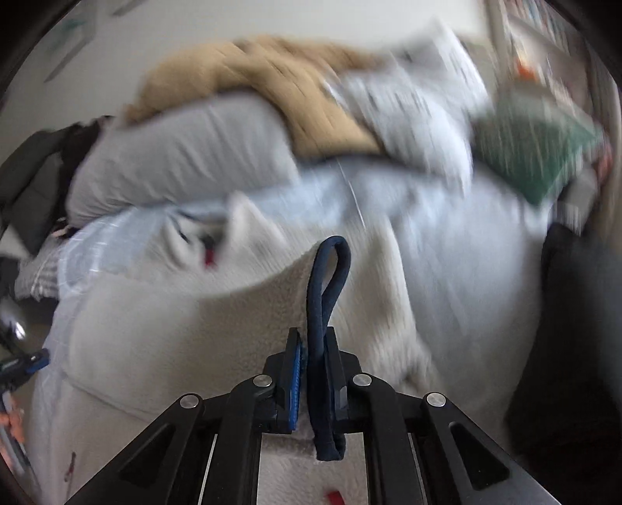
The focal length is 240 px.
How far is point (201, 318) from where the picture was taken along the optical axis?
0.267 metres

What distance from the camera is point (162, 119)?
0.379 meters

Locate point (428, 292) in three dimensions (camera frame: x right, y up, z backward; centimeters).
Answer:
(12.1, -2.1, -23.0)

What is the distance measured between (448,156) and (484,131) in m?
0.239

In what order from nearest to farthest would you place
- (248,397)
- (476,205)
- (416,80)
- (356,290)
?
(248,397)
(356,290)
(476,205)
(416,80)

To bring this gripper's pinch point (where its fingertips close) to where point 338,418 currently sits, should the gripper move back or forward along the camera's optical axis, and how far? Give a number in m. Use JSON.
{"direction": "back", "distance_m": 0.065}

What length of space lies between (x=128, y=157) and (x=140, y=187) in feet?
0.281

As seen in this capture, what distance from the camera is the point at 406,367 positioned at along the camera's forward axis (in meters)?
0.180

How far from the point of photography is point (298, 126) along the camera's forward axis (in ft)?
1.195

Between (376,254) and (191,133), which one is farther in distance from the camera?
(191,133)

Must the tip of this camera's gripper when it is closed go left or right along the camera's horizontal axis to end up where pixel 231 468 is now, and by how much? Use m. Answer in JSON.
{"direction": "left", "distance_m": 0.020}

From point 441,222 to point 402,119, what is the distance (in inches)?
9.07

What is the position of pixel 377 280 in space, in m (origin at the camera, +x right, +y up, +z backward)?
(0.064, -0.008, -0.231)

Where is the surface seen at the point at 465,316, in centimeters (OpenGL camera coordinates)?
(14.8, -4.2, -19.6)

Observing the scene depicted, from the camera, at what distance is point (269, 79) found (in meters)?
0.345

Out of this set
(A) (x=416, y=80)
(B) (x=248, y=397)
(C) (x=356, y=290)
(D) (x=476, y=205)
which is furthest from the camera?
(A) (x=416, y=80)

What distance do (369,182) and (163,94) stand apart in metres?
0.509

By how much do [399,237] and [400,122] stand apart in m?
0.259

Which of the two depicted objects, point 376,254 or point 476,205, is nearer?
point 376,254

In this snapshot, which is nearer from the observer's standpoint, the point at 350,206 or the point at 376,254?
the point at 376,254

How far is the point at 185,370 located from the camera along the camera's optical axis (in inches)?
8.77

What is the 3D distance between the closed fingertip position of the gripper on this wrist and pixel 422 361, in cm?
12.2

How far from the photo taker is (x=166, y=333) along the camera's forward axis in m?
0.262

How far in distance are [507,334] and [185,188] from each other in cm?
56.2

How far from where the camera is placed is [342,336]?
0.694ft

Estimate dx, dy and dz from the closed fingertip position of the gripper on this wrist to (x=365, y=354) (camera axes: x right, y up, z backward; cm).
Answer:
(4.3, -3.1, -5.9)

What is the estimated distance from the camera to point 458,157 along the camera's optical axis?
369 millimetres
